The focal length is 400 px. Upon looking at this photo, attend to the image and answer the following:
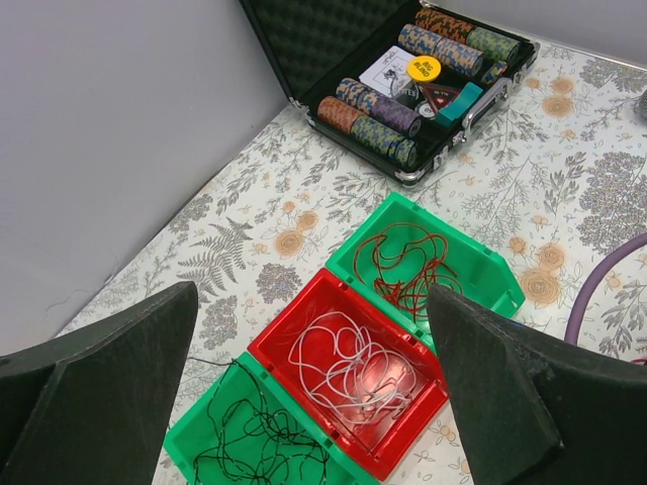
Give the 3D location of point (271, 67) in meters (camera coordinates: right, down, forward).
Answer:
(-0.063, -0.254, 0.561)

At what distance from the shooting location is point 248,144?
0.65 m

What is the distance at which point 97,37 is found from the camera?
1.334 ft

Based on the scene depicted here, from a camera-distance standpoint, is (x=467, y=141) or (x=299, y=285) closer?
(x=299, y=285)

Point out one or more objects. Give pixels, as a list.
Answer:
- whitish cable (349, 364)
- red cable (409, 263)
- dark cable (253, 437)

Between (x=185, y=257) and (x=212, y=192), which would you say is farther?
(x=212, y=192)

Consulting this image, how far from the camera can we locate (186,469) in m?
0.37

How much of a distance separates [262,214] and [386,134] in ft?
0.68

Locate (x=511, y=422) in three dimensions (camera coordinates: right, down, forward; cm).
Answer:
(4.3, 3.9, 8.7)

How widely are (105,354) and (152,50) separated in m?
0.47

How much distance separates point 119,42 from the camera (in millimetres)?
426

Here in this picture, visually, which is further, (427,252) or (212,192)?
(212,192)

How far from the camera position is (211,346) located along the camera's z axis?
50.4 cm

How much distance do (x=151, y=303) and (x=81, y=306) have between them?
0.54 m

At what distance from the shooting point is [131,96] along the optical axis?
46.6 centimetres

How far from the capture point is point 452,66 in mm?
590

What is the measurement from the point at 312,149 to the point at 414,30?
24.9 centimetres

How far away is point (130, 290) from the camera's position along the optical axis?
567 mm
